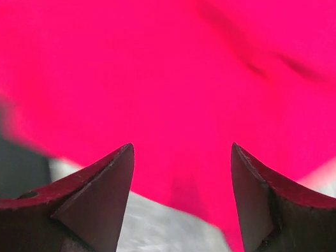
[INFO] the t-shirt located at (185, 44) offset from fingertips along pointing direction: 11 cm
